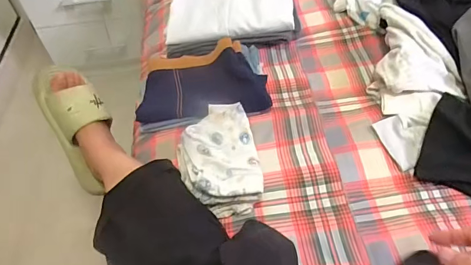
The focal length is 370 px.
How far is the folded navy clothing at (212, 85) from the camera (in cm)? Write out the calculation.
Edge pixels: (136, 113), (271, 99)
Real size ≈ 24.7 cm
Size in pixels = √((271 - 136)² + (113 - 99)²) = 136 px
Depth = focal length · real size / size in pixels = 370 · 24.7 / 136 = 67.2 cm
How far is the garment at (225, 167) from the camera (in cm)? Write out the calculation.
Edge pixels: (220, 104), (220, 218)
Real size ≈ 17.5 cm
Size in pixels = 218 - 104 = 114 px
Depth = focal length · real size / size in pixels = 370 · 17.5 / 114 = 56.8 cm
